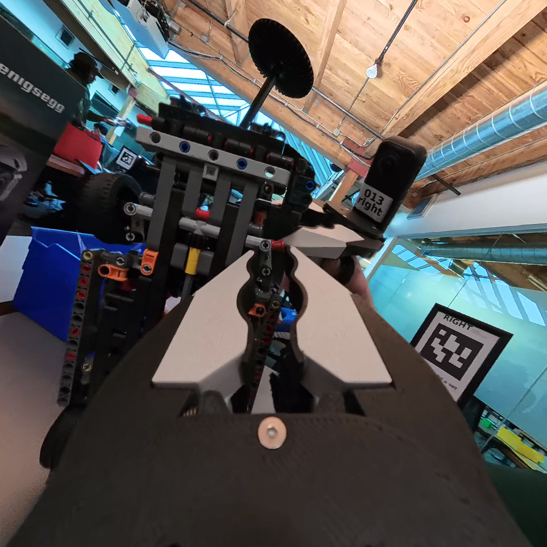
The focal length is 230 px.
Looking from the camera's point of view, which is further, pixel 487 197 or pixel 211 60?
pixel 211 60

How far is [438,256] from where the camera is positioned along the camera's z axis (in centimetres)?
398.7

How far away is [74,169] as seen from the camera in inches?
65.08

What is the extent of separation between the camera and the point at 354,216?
0.830 ft

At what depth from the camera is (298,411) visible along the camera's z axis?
200 millimetres

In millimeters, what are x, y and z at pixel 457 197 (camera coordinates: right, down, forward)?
(2498, -1035, 3117)

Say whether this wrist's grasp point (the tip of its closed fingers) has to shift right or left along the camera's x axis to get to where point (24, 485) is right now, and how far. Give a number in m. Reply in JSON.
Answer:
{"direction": "left", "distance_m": 0.171}

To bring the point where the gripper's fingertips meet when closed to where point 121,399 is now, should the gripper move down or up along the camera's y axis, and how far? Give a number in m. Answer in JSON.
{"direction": "down", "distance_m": 0.048}

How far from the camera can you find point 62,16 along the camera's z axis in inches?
173.10

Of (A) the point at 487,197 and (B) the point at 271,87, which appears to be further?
(A) the point at 487,197

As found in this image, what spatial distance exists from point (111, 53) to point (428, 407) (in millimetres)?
7670

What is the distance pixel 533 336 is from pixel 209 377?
2.395m

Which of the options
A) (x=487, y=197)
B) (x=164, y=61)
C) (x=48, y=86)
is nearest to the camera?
(x=48, y=86)

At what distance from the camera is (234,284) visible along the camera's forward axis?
0.100m

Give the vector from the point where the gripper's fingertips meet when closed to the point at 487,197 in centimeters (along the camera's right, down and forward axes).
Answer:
(246.5, -86.3, 249.5)

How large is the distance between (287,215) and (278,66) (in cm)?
153.8

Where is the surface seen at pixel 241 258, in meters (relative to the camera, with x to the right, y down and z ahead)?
(-0.017, -0.008, 0.119)

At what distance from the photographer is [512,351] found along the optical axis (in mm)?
1635

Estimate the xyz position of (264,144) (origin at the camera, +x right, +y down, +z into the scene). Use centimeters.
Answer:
(-0.5, -7.1, 12.6)

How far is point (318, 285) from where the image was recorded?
0.100 m

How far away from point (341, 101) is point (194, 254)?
4.353 m

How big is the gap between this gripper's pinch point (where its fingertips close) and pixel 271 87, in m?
1.504

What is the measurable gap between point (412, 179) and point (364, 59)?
357.7cm

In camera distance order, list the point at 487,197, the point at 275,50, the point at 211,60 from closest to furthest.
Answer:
1. the point at 275,50
2. the point at 487,197
3. the point at 211,60

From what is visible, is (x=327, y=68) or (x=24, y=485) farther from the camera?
(x=327, y=68)

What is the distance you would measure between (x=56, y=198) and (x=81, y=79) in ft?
4.918

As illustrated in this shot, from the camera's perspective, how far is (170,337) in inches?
2.98
